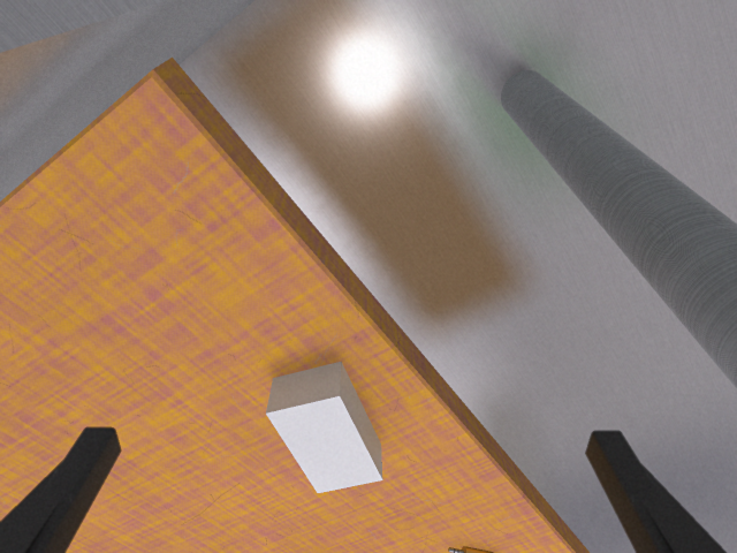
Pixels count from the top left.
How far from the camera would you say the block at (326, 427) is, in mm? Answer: It's roughly 295 millimeters from the lens.
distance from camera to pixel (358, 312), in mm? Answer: Roughly 283 millimeters.
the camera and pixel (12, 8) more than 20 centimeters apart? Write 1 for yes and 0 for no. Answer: 0
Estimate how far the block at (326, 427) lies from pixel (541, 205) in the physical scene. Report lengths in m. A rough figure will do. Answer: 0.95 meters
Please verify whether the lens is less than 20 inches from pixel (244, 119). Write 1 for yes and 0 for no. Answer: 0
